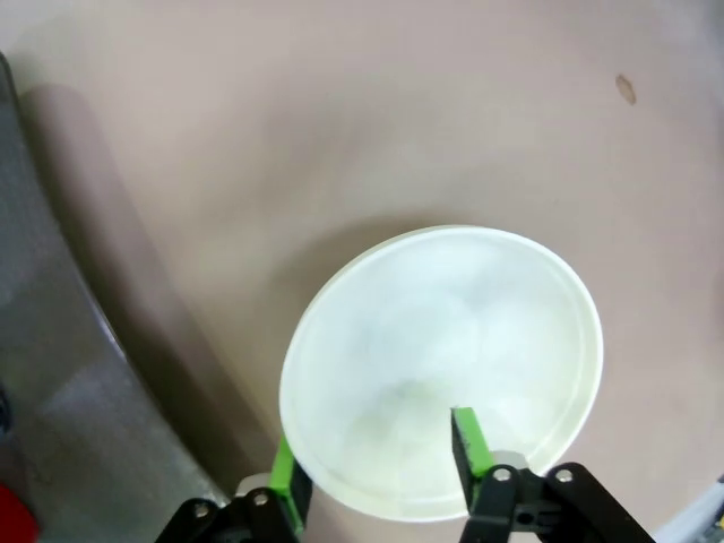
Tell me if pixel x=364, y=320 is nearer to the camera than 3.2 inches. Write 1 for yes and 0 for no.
0

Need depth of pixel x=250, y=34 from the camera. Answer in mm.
133 millimeters

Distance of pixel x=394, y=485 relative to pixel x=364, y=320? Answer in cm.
6.5 centimeters

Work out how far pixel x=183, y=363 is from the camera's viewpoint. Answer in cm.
16.2 centimeters

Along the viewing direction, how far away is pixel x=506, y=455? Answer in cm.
10.3 centimeters

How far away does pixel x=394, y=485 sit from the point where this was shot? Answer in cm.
14.3 centimeters

